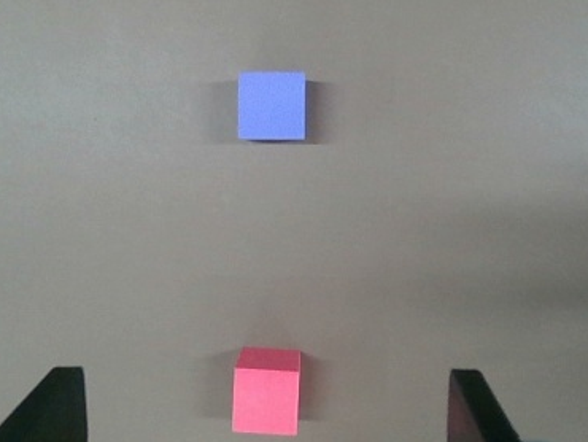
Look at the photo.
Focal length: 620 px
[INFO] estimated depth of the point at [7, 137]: 61.9 centimetres
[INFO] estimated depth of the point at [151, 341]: 64.0 centimetres
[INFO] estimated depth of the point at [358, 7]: 59.6 centimetres
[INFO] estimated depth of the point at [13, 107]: 61.5 centimetres
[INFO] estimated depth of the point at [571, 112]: 60.1 centimetres
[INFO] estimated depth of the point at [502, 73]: 59.9 centimetres
